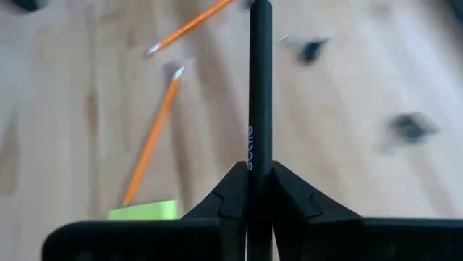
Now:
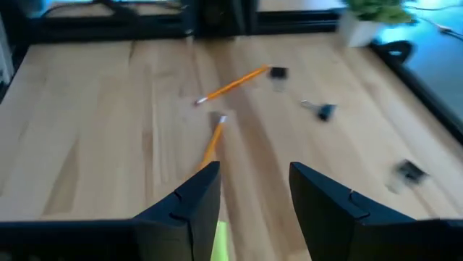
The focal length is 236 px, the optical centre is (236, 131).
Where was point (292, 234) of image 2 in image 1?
hidden
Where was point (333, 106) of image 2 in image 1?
[324, 42]
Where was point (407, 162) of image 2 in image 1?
[412, 115]
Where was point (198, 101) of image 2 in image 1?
[150, 51]
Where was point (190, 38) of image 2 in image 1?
out of view
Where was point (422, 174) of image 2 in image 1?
[430, 127]
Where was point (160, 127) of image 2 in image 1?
[106, 89]
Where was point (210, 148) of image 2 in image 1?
[162, 112]
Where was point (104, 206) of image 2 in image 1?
[48, 186]
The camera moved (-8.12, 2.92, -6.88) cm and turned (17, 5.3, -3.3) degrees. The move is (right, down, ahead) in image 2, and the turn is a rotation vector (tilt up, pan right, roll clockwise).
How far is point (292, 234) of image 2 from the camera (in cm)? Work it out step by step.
In image 1: hidden, so can't triangulate
Depth ≈ 28.5 cm
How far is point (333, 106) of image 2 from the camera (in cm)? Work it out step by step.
In image 1: (324, 42)
Lens distortion: small
With the camera's turn undone = (324, 42) rotated by (-17, -5.3, 3.3) degrees = (298, 121)
Disparity in x = 298 − 333 = -35 px
Pixels from centre = 298 − 236 = 62 px
Depth = (focal length × move right − pixels from centre × move ahead) ÷ disparity = (236 × (-8.12) − 62 × (-6.88)) ÷ (-35) = (-1916.32 − (-426.56)) ÷ (-35) = -1489.76 ÷ (-35) = 42.6 cm
